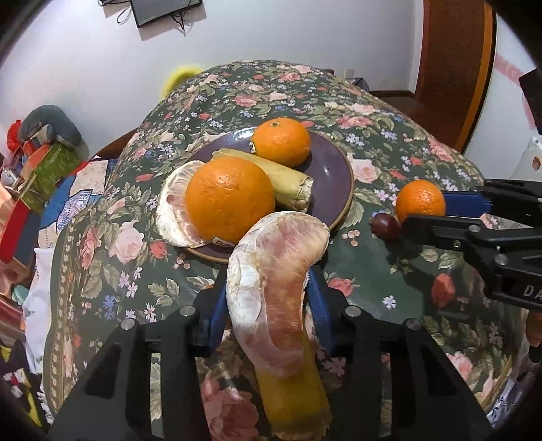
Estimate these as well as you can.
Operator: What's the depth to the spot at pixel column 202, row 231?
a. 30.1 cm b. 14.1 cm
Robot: b.
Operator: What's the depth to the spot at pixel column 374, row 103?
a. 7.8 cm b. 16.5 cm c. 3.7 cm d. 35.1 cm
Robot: d.
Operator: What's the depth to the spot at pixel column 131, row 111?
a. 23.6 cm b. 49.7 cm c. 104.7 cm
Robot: c.
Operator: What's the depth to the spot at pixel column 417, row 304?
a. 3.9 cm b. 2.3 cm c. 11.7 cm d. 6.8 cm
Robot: c.
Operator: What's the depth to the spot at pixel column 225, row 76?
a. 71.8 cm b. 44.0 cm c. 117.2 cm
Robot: b.
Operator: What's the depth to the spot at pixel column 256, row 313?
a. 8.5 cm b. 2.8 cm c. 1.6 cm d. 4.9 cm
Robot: a.
